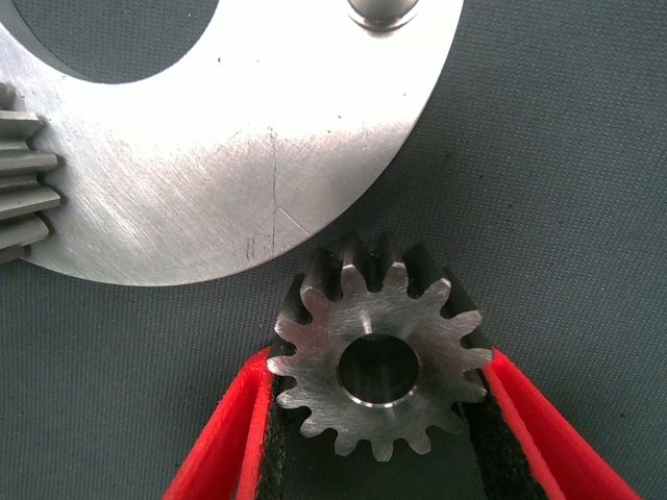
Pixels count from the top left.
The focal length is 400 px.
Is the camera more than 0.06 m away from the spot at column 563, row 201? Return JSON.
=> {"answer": true}
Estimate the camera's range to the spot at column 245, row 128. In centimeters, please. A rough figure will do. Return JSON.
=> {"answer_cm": 8}
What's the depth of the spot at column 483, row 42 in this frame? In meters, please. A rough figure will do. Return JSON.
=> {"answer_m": 0.08}
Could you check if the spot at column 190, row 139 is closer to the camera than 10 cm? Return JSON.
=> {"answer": true}
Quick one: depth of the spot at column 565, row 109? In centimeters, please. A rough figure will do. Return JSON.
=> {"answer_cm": 8}
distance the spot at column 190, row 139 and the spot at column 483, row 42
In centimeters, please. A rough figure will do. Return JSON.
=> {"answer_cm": 6}
